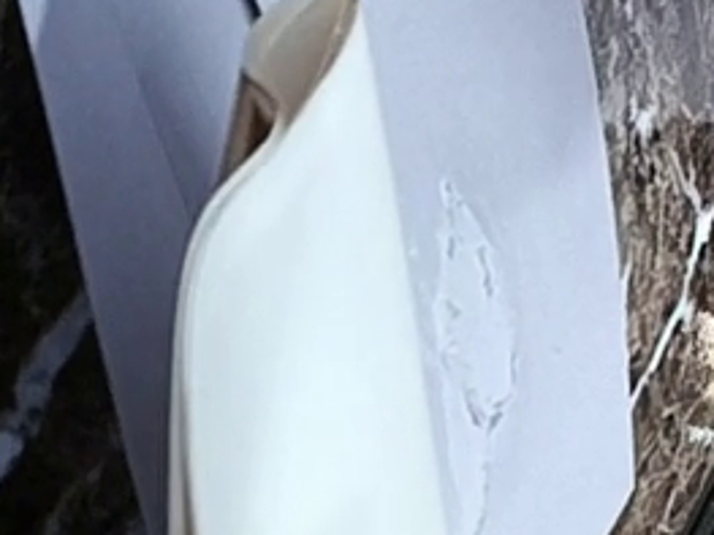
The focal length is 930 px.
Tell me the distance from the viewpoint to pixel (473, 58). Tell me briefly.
Close to 6.3 inches.

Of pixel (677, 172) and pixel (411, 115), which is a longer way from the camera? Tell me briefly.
Pixel (677, 172), I'd say.

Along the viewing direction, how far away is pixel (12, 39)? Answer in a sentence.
I'd estimate 3.6 inches.

